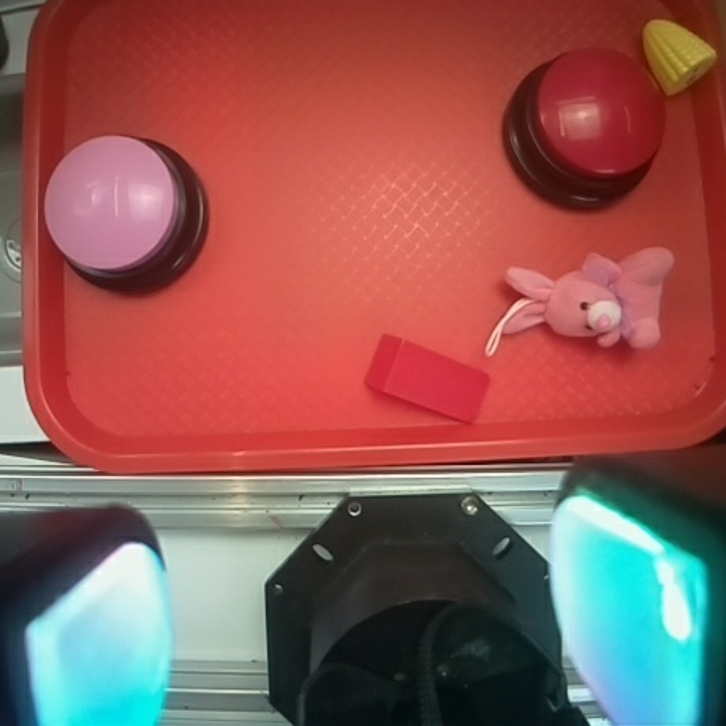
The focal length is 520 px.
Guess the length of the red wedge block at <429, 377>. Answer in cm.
~6.5 cm
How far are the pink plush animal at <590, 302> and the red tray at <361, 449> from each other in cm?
~14.2 cm
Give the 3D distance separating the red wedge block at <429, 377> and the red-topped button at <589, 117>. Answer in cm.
~15.9 cm
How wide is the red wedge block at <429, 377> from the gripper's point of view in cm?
~3.2 cm
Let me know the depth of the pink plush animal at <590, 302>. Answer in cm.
~26.6 cm
